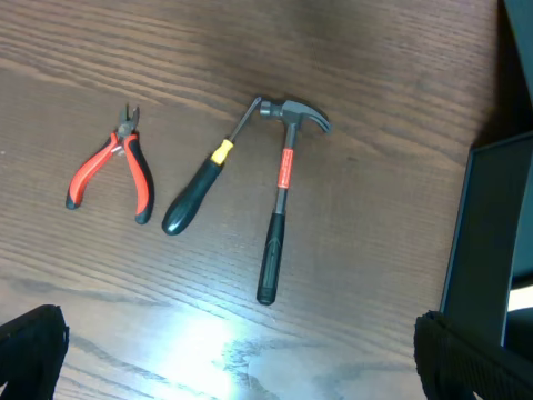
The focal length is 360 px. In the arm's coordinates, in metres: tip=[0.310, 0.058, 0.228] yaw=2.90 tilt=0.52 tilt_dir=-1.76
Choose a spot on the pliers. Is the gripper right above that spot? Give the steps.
Pliers: pixel (122, 140)
Spot straight below the gripper: (247, 253)
Offset right in the picture ≈ -0.118 m
Offset up in the picture ≈ 0.103 m
Picture right, in the arm's axes = (cos(yaw), sin(yaw)) = (cos(2.90), sin(2.90)) = (-0.971, 0.239)
Picture up, in the arm's axes = (-sin(yaw), cos(yaw)) = (-0.239, -0.971)
Move = offset right * picture right + offset up * picture up = -0.118 * (-0.971, 0.239) + 0.103 * (-0.239, -0.971) = (0.090, -0.128) m
Target = tip + move = (0.310, 0.058) + (0.090, -0.128) = (0.400, -0.070) m
Distance to move = sqrt(0.090^2 + (-0.128)^2) = 0.156 m
Lined up (within 0.02 m)? 0.156 >= 0.02, so no
